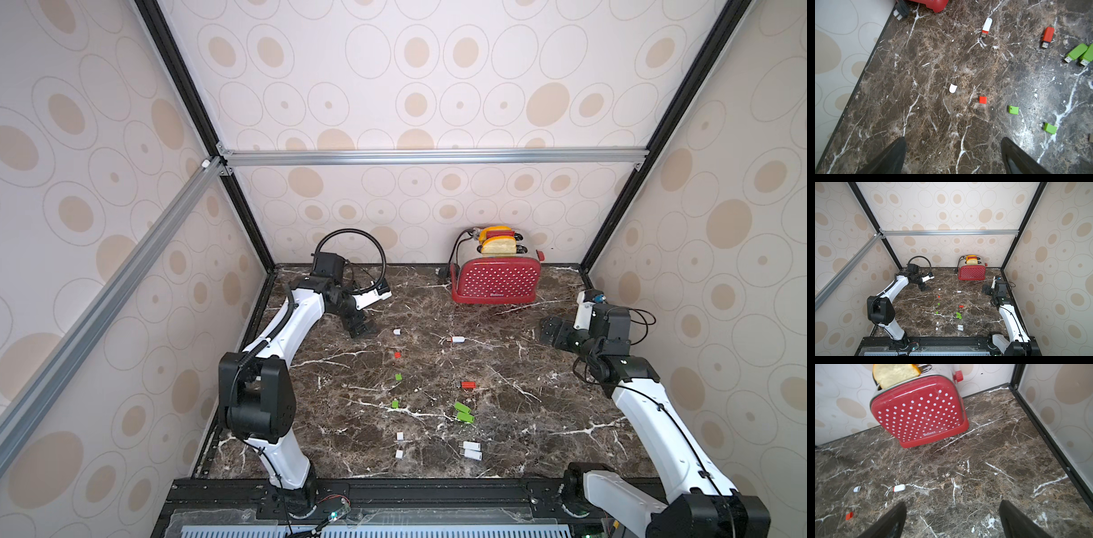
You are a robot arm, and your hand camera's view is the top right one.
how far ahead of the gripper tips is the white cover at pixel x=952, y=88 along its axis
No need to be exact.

around 17 centimetres

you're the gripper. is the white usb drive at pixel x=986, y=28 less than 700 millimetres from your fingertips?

yes

